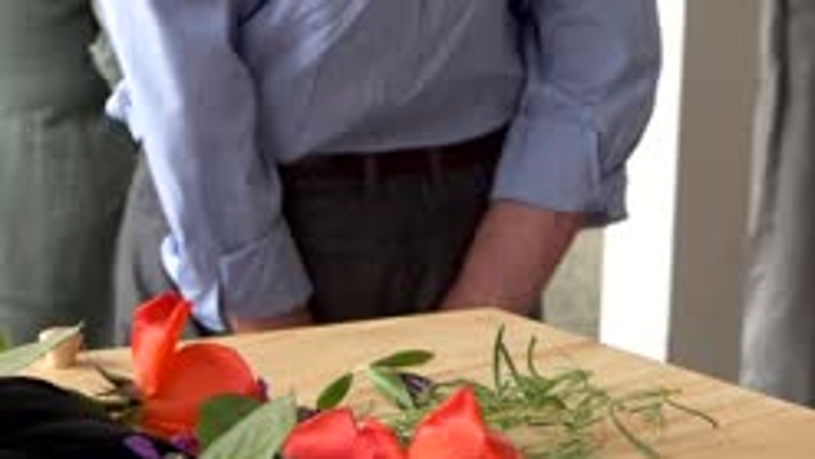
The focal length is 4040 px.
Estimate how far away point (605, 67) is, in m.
4.206
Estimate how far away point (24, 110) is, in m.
4.493
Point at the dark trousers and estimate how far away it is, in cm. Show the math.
Position in the image: (338, 239)
Opposite edges: (117, 259), (480, 222)
Apparent size = √((480 − 117)² + (259 − 222)²) = 365 px
Actual size ≈ 37.4 cm
Depth = focal length × actual size / apparent size = 4040 × 37.4 / 365 = 414.0 cm
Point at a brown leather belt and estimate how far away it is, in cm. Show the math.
Position in the image: (400, 160)
Opposite edges: (282, 173), (499, 150)
Apparent size = √((499 − 282)² + (173 − 150)²) = 218 px
Actual size ≈ 22.4 cm
Depth = focal length × actual size / apparent size = 4040 × 22.4 / 218 = 415.1 cm
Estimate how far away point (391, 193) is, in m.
4.110
